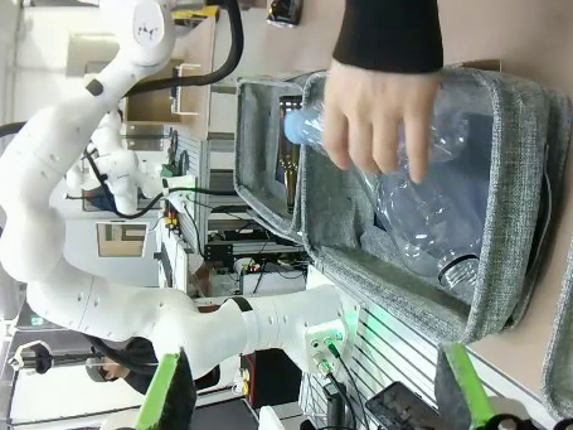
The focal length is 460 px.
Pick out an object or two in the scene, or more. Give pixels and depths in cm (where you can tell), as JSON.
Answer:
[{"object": "larger crumpled bottle", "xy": [433, 223], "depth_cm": 47.7}, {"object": "small clear bottle", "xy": [448, 135]}]

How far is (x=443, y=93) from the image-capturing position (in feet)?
1.377

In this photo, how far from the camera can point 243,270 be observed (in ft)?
8.017

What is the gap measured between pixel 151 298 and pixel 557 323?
74.3 centimetres

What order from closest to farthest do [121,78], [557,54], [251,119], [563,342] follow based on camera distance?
[563,342]
[557,54]
[121,78]
[251,119]

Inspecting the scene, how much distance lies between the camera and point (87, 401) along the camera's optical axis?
328.9 centimetres

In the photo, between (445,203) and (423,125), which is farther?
(445,203)

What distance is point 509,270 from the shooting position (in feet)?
1.044

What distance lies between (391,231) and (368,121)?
0.237 metres

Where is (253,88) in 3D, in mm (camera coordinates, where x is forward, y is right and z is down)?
(846, -63, -238)

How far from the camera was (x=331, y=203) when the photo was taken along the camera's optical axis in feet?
1.908

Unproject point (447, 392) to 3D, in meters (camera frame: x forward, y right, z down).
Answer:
(0.121, 0.047, 0.051)

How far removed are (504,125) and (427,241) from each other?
0.731 feet

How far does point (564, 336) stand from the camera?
0.835ft

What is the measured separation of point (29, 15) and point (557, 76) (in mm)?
5639

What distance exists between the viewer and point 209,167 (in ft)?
7.250

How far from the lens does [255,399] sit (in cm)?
227.9

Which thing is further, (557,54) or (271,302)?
(271,302)
